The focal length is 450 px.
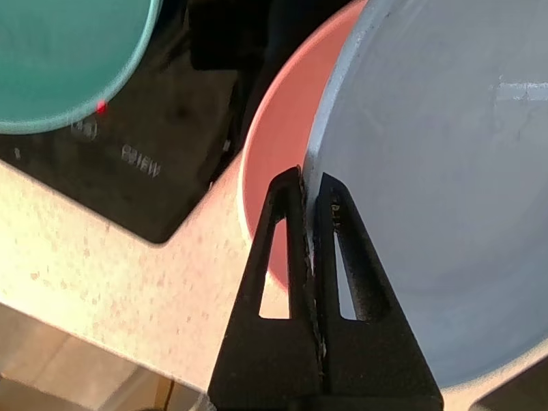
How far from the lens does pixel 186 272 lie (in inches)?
10.98

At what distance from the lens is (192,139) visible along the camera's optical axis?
9.01 inches

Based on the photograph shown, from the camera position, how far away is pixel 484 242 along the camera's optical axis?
0.661ft

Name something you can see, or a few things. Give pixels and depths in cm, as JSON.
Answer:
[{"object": "grey-blue plate", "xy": [503, 158], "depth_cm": 18.4}]

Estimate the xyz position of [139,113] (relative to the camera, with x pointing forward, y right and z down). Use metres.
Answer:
(0.219, -0.068, -0.046)

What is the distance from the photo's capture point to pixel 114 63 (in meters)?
0.19

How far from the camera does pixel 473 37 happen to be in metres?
0.15

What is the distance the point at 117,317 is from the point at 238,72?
0.18m

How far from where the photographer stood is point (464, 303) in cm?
20.5

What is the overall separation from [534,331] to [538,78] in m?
0.11

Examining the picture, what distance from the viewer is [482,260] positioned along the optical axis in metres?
0.20

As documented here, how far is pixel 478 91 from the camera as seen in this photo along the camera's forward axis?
16.4 centimetres

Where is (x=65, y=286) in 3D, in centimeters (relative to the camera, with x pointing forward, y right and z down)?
(27.8, -13.3, 5.2)

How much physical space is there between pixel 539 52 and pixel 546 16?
1.4 centimetres

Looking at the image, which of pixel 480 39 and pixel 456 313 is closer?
pixel 480 39

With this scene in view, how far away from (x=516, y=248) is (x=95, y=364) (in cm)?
159.7

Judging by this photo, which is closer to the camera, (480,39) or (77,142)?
(480,39)
